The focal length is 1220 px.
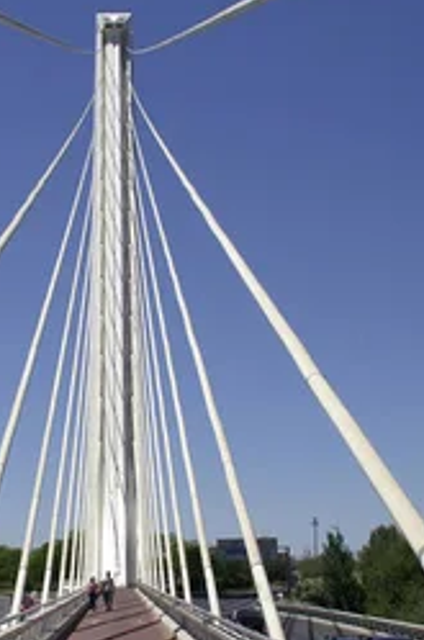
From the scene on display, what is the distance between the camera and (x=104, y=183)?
4706cm

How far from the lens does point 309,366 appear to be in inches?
529

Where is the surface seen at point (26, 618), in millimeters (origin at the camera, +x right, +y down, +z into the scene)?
(-3339, 5382, 21675)

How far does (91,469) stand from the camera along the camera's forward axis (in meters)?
48.6

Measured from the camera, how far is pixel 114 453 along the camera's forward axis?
49.2 metres

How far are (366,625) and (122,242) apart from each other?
57.2 feet

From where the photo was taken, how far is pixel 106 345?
1886 inches

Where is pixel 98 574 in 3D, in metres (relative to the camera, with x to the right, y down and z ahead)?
(-4.71, 10.58, 50.15)

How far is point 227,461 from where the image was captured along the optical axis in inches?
896

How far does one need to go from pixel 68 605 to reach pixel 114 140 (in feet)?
61.3

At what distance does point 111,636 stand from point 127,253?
23.5 meters

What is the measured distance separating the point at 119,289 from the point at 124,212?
314 centimetres

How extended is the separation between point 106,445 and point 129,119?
13.1 m

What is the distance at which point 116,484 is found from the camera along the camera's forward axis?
50.2 meters

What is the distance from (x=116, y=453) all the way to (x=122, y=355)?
4.05 m

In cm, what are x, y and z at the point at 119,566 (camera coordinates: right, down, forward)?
(-398, 1060, 5192)

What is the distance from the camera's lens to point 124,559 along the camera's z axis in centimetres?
5254

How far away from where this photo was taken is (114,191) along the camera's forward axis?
155 feet
